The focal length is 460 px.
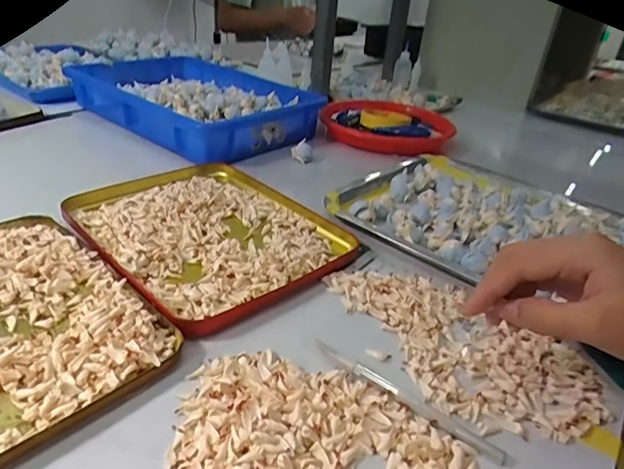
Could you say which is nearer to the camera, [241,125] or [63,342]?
[63,342]

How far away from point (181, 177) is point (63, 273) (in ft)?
0.720

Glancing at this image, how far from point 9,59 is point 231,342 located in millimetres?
859

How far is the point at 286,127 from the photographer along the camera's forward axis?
26.56 inches

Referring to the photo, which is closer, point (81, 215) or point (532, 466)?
point (532, 466)

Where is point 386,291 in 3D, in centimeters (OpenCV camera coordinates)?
(6.2, 4.8, 38.9)

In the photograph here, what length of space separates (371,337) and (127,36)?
0.973 meters

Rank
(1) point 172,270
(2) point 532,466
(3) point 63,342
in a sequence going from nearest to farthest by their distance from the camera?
(2) point 532,466
(3) point 63,342
(1) point 172,270

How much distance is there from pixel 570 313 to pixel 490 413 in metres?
0.088

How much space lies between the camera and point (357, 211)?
0.485 m

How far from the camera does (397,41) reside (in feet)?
3.501

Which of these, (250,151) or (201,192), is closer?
(201,192)

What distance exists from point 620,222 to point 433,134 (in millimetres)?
327

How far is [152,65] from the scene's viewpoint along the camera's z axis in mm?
877

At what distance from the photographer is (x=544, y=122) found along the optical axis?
0.943 meters

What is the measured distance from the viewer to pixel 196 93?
29.07 inches

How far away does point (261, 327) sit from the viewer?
1.171ft

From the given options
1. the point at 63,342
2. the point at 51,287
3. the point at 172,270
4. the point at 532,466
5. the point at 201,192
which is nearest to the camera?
the point at 532,466

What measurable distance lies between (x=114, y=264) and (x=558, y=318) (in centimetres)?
32.6

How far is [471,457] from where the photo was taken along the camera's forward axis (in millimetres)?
272

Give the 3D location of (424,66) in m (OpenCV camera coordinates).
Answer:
(0.285, -0.425, 1.175)

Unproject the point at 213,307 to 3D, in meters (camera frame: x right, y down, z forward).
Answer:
(-0.076, 0.056, 0.359)

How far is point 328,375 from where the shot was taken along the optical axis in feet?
1.008
